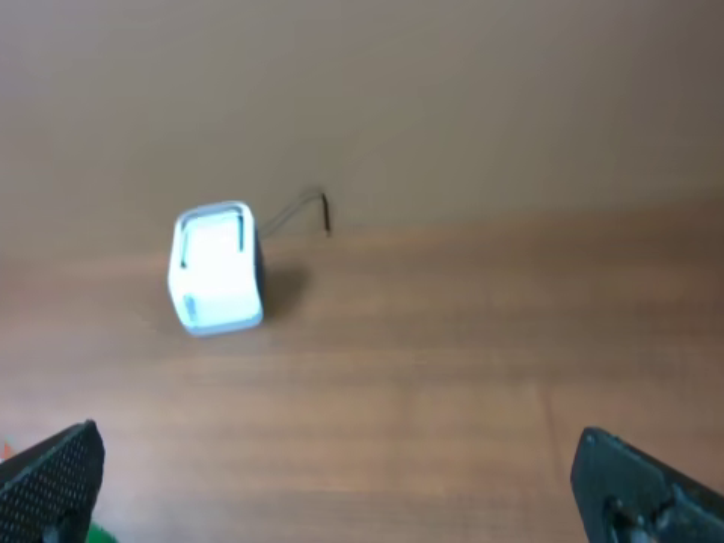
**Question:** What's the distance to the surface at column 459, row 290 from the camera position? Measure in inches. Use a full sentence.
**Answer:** The depth of the surface at column 459, row 290 is 20.2 inches.

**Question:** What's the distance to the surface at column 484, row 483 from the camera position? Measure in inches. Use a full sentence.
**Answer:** From the viewpoint of this photo, the surface at column 484, row 483 is 12.8 inches away.

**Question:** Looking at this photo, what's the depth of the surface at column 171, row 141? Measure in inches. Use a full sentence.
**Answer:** The camera depth at the surface at column 171, row 141 is 24.0 inches.

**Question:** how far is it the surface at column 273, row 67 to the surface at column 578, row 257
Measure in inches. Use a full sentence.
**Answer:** The distance from the surface at column 273, row 67 to the surface at column 578, row 257 is 15.6 inches.

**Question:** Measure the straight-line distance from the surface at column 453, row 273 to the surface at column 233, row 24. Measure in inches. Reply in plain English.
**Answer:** Straight-line distance, the surface at column 453, row 273 to the surface at column 233, row 24: 14.4 inches.

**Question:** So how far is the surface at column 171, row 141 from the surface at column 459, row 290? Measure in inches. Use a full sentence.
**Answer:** A string stretched from the surface at column 171, row 141 to the surface at column 459, row 290 would measure 15.8 inches.

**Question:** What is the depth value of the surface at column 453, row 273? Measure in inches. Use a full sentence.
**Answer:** Measured from the camera, the surface at column 453, row 273 is 21.2 inches away.

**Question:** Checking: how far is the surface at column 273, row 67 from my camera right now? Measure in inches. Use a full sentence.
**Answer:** The camera depth at the surface at column 273, row 67 is 21.7 inches.

